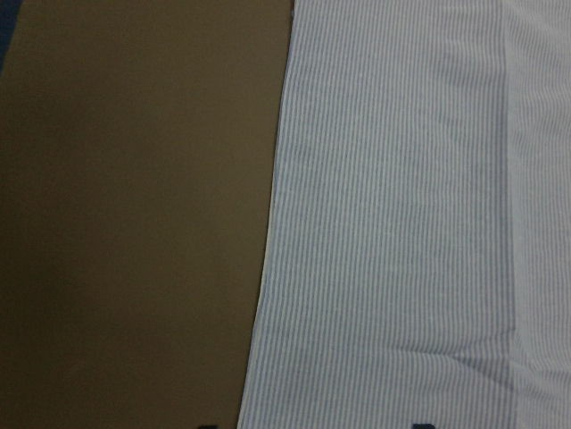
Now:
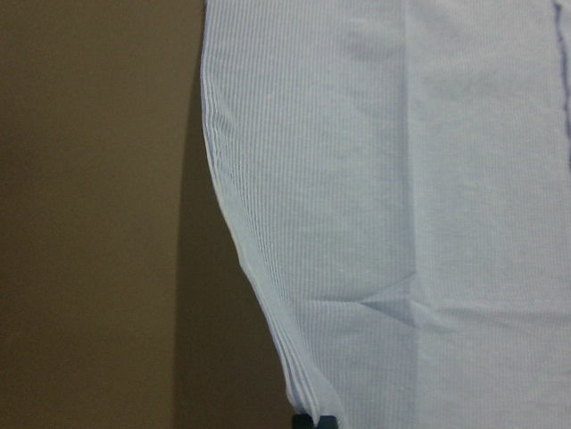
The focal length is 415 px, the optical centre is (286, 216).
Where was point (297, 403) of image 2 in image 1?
out of view
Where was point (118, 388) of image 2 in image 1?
out of view
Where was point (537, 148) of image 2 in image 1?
out of view
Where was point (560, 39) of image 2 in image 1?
out of view
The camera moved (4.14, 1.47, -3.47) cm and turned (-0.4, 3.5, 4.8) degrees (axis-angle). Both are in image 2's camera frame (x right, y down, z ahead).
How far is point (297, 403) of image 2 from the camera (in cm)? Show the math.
Match in image 1: out of view, so can't triangulate
Estimated depth ≈ 15.8 cm
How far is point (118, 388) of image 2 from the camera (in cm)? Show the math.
Match in image 1: out of view, so can't triangulate
Estimated depth ≈ 21.5 cm
